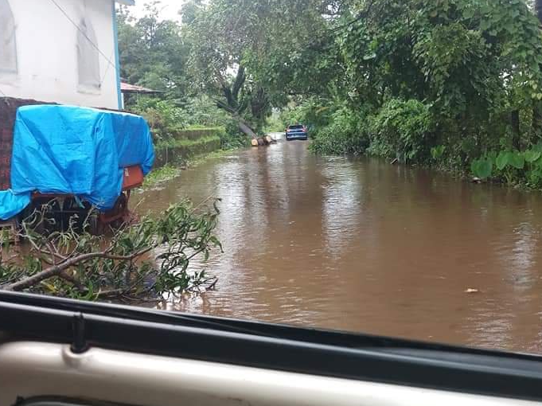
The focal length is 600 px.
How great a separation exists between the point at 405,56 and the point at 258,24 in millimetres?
3782

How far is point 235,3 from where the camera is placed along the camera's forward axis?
10.7 m

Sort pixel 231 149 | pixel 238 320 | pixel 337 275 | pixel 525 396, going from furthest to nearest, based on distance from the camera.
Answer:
pixel 231 149 > pixel 337 275 > pixel 238 320 > pixel 525 396

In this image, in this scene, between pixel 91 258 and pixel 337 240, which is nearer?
pixel 91 258

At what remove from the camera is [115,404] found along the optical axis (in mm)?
1256

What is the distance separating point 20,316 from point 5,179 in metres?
7.32

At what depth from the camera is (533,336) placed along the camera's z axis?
416cm

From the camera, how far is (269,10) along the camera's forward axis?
1090 centimetres

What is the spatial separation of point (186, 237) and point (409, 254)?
2.71 metres

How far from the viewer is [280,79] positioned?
44.0 ft

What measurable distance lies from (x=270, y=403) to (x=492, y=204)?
9357mm

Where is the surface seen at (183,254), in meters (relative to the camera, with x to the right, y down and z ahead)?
(-0.76, 0.44, 5.33)

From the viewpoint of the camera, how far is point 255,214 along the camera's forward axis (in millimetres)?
10015

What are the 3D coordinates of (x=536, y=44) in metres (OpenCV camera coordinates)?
(4.50, -2.68, 9.85)

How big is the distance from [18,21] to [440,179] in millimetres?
9218

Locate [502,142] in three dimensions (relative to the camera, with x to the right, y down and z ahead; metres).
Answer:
(4.69, -1.23, 11.86)

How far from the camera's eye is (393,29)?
40.6 ft

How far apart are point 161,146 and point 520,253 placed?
1348cm

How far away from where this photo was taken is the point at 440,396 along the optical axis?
1.10m

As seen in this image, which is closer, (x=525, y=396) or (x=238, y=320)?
(x=525, y=396)

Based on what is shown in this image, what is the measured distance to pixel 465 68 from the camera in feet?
38.3

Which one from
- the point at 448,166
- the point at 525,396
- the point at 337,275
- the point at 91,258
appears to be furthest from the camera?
the point at 448,166

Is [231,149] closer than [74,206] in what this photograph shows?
No
